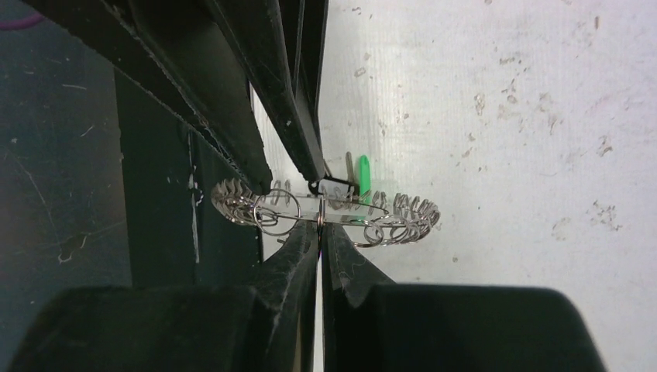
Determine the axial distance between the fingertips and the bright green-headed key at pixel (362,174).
~14.2 cm.

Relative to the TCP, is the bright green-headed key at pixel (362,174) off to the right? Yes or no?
Yes.

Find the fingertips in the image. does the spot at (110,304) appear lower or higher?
Lower.

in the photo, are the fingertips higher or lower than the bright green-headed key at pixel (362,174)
Lower.

